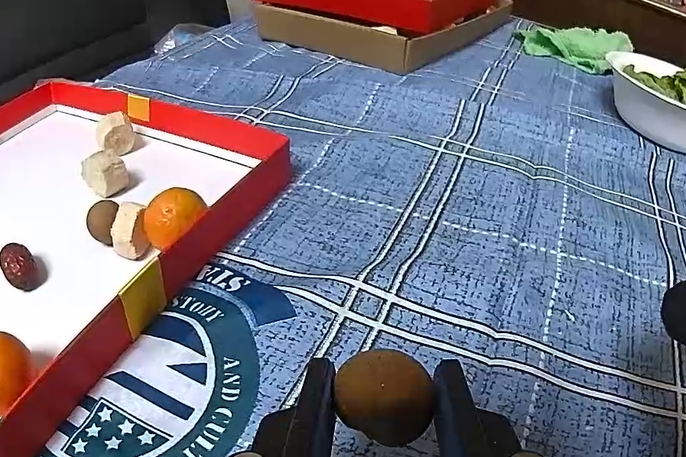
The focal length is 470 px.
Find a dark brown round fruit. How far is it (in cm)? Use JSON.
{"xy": [382, 390], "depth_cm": 10.6}
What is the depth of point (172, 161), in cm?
28.0
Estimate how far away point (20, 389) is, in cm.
13.4
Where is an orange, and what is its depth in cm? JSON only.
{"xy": [173, 211], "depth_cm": 20.2}
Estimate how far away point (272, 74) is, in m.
0.403
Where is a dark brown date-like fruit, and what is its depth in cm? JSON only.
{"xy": [17, 262], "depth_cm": 18.1}
